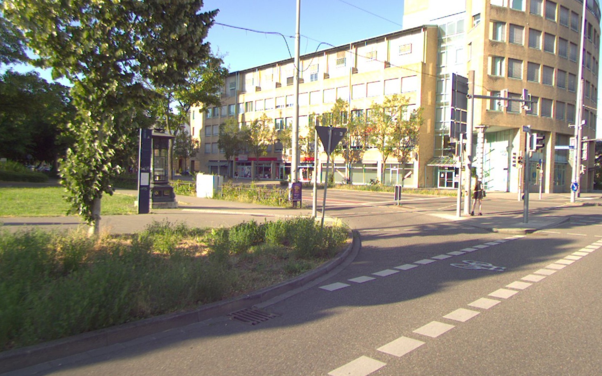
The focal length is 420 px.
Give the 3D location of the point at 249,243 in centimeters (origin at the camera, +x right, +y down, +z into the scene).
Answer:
(-104, 108, 854)

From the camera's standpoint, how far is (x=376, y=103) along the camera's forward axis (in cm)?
5106

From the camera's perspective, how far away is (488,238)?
11548mm

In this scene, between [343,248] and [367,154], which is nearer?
[343,248]

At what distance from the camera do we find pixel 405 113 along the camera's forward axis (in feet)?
180

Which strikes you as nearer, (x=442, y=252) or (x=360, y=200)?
(x=442, y=252)

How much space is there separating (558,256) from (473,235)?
3272 millimetres

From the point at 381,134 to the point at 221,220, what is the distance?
1644 inches

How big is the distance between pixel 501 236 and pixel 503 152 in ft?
138

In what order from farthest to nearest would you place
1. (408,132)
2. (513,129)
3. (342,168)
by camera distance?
(342,168)
(408,132)
(513,129)

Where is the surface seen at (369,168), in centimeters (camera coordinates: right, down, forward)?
(1042, -287, 6486)

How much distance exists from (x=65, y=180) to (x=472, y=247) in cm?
867

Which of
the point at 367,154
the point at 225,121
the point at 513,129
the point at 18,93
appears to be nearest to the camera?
the point at 18,93

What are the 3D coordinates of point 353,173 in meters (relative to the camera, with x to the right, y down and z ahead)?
(7.54, -1.98, 60.85)

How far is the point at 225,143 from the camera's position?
74271mm

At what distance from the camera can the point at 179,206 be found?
17149 mm

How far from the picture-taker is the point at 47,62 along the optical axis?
6.95 m

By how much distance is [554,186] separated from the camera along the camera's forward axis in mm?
48646

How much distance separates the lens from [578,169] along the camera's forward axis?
51.9m

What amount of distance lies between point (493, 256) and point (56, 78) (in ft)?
29.6

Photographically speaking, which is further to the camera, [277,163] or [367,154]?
[277,163]

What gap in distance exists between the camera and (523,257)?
862 cm

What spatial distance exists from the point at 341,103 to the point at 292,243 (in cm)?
5078
